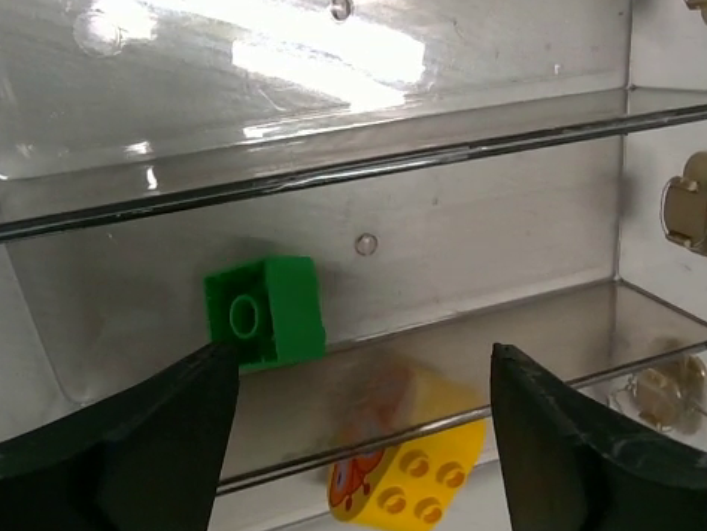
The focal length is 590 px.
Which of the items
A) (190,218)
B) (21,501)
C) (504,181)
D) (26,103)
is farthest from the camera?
(504,181)

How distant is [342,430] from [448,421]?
3.2 centimetres

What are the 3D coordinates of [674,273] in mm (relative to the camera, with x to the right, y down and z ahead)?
(123, 3, 217)

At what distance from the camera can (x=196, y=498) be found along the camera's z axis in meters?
0.12

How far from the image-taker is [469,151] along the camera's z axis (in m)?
0.15

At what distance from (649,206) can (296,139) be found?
138 mm

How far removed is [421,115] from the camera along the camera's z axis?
20.2cm

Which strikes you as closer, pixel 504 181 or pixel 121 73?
pixel 121 73

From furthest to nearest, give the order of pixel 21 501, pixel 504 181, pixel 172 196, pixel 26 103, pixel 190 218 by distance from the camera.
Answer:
1. pixel 504 181
2. pixel 190 218
3. pixel 26 103
4. pixel 172 196
5. pixel 21 501

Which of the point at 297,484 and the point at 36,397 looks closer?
the point at 36,397

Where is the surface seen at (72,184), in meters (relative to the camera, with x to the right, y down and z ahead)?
(-0.084, -0.024, 0.180)

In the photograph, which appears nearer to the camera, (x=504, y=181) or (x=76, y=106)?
(x=76, y=106)

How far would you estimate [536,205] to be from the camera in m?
0.23

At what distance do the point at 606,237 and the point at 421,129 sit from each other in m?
0.10

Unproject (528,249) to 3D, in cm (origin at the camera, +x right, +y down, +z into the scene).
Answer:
(7.0, -0.6, 23.1)

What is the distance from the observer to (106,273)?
19.2cm

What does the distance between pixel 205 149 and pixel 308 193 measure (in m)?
0.04

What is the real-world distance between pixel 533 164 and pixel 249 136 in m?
0.10

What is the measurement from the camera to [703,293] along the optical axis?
205mm

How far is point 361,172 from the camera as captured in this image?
0.467 ft

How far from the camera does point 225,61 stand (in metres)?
0.18

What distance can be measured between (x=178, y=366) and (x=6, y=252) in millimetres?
94

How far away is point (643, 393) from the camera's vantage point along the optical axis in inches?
9.39
